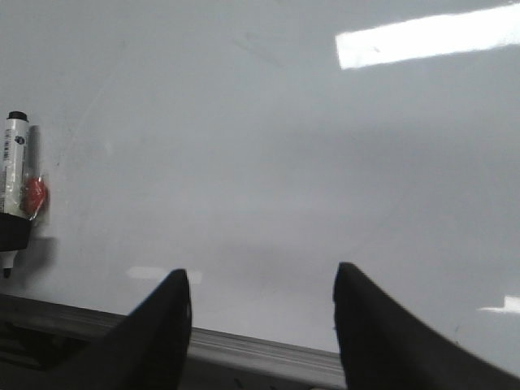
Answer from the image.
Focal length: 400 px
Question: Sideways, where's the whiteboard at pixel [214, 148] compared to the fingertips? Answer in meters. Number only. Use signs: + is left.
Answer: 0.031

